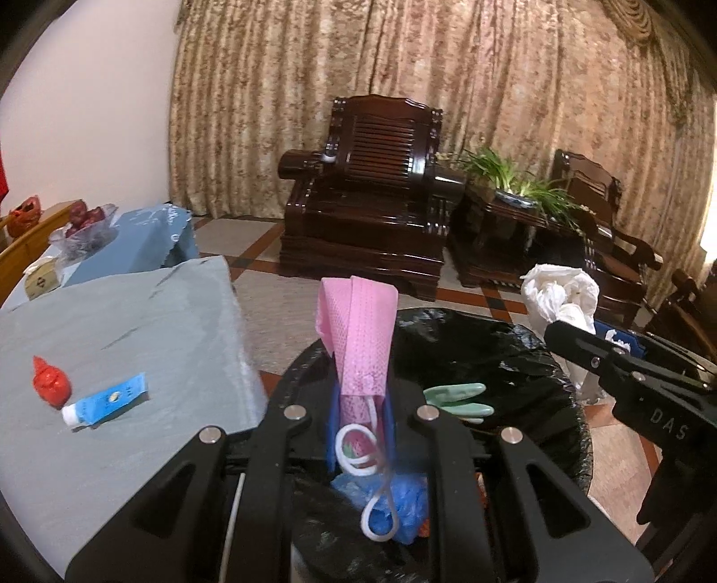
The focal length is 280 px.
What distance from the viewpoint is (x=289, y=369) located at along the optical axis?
0.890 feet

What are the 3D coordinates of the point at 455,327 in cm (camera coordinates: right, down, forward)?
(12.6, 4.3, 35.4)

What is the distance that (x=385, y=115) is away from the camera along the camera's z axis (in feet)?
4.860

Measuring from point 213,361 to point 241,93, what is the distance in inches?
86.42

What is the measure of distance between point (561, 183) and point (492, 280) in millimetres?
943

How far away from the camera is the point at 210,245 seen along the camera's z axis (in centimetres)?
163.7

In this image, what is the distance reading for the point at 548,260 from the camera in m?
1.479

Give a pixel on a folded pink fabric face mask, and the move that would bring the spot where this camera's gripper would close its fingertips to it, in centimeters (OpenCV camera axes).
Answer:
(359, 340), offset (-0.1, -1.6, -2.0)

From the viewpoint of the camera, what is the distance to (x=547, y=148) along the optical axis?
1.452 metres

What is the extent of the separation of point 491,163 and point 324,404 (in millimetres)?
1687

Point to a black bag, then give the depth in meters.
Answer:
(516, 354), 0.303 meters

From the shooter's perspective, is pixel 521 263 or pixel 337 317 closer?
pixel 337 317

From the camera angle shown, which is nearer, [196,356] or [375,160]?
[196,356]

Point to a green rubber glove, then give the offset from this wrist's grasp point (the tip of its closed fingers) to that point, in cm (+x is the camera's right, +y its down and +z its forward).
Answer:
(462, 399), offset (13.4, 10.3, 19.9)

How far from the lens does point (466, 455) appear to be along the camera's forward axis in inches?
2.33

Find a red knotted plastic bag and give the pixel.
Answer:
[50, 385]

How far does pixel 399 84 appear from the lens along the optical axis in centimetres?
142.1

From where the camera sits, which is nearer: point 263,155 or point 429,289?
point 429,289

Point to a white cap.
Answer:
(71, 415)

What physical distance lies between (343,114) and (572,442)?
1851 millimetres

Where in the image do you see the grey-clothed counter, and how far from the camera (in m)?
(135, 322), 0.313 m

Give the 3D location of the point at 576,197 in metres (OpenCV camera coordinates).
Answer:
(1.540, -0.700, 1.436)

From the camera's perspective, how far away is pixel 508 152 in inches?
60.45
